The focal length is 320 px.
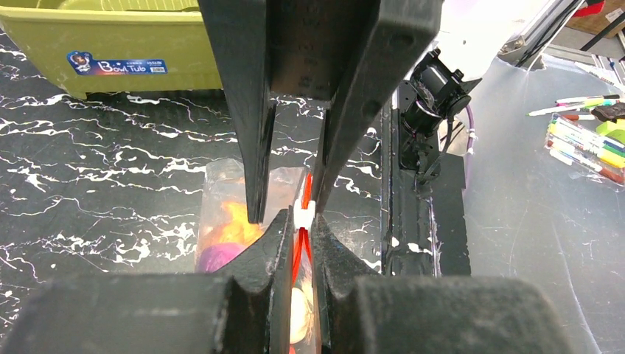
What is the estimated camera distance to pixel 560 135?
0.606 metres

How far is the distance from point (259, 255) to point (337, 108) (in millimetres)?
78

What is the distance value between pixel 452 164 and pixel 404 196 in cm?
11.5

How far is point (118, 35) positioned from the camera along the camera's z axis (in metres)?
0.388

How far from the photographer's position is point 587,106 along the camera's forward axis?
0.644 metres

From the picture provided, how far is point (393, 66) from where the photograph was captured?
117 mm

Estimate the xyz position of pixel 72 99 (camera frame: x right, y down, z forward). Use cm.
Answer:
(-36.8, -12.7, 49.5)

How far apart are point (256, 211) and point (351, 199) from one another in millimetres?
332

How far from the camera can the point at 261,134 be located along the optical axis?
0.143m

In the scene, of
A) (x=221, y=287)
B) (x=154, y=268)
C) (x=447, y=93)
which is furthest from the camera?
(x=447, y=93)

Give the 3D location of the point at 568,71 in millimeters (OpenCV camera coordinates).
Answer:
(593, -247, 713)

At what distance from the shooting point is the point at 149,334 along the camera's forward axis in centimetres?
3.0

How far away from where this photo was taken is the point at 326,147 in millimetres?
153

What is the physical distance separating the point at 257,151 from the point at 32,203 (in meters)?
0.431

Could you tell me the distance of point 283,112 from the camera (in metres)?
0.541

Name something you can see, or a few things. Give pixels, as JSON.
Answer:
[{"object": "red-orange zipper", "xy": [299, 251]}]

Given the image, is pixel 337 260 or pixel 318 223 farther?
pixel 318 223
